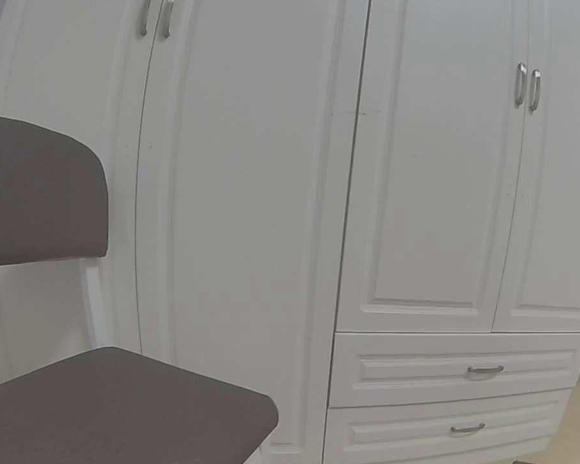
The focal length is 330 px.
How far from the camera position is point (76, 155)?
522mm

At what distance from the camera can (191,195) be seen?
63.4 centimetres

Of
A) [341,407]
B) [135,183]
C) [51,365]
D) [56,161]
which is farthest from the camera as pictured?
[341,407]

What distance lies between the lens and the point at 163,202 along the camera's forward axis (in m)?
0.630

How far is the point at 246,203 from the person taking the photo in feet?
2.102

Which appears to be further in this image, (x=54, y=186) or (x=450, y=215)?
(x=450, y=215)

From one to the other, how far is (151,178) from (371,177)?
41.6 cm

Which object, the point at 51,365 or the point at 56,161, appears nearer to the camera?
the point at 51,365

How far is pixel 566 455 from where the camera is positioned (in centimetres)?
69.7

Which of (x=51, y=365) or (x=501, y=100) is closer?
(x=51, y=365)

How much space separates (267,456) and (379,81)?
0.690 meters

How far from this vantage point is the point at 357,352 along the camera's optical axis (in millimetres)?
670

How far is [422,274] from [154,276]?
1.794ft

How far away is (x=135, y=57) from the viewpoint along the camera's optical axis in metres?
0.609

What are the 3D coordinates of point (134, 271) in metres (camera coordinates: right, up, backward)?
(-0.306, -0.068, -0.636)

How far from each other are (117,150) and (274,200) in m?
0.314

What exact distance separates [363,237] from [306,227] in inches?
4.56

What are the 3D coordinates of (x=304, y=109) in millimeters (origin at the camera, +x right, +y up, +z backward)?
(23, 232, -636)

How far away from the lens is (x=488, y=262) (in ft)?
2.234

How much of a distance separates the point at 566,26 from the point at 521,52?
215mm

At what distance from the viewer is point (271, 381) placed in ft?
2.185

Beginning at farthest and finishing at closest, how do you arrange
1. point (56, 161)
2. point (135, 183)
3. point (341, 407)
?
point (341, 407) > point (135, 183) > point (56, 161)

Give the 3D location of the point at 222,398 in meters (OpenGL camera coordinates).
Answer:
(-0.096, -0.213, -0.406)
